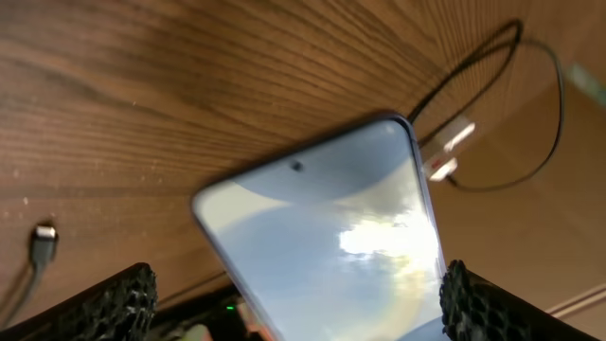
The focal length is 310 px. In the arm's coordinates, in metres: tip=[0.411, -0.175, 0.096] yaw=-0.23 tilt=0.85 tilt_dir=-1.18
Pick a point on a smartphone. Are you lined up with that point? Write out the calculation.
Smartphone: pixel (330, 236)
Going straight down, the gripper lands at: (264, 220)
Gap right in the picture: about 0.017 m
Gap up in the picture: about -0.008 m
Picture right, in the arm's axes = (cos(yaw), sin(yaw)) = (cos(-0.23), sin(-0.23)) = (0.974, -0.228)
Picture up, in the arm's axes = (-sin(yaw), cos(yaw)) = (0.228, 0.974)
Move = gap right * picture right + gap up * picture up = 0.017 * (0.974, -0.228) + (-0.008) * (0.228, 0.974) = (0.015, -0.012) m
Target = tip + move = (0.411, -0.175) + (0.015, -0.012) = (0.426, -0.187) m
Length of the move = sqrt(0.015^2 + (-0.012)^2) = 0.019 m
Lined up (within 0.02 m)? 0.019 < 0.02, so yes
